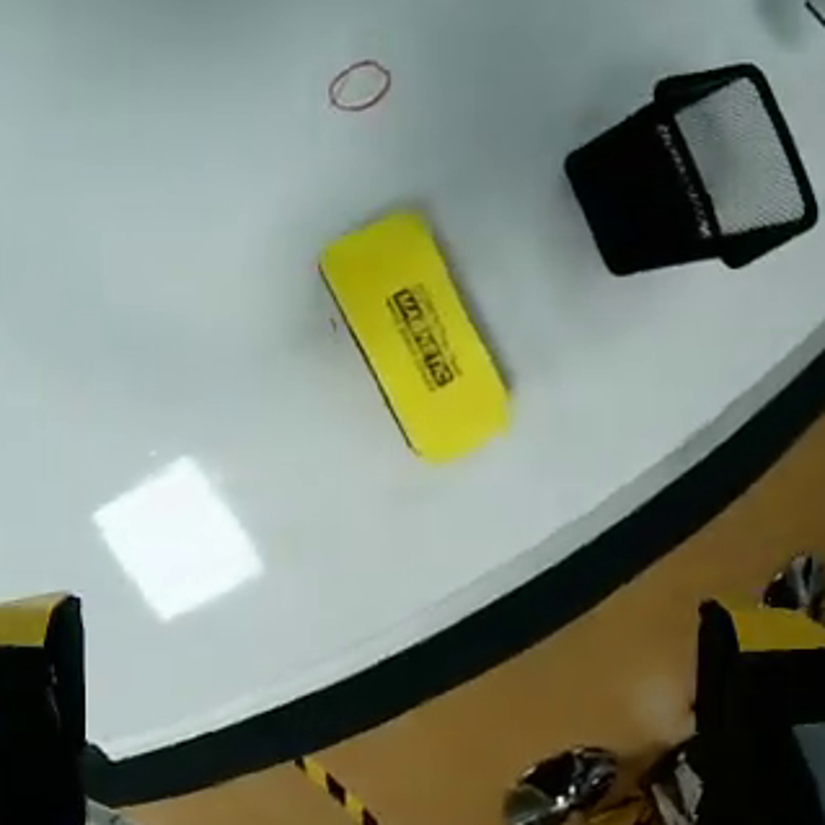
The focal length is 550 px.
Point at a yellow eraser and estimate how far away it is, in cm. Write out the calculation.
Pixel: (386, 275)
Edge pixels: (365, 229), (474, 449)
Apparent size = sqrt((474 - 365)**2 + (449 - 229)**2) = 246 px
True size ~ 11.0 cm
Distance = focal length * true size / apparent size = 550 * 11.0 / 246 = 24.6 cm
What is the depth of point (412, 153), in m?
0.258
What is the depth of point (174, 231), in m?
0.245
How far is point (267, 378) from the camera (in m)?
0.256
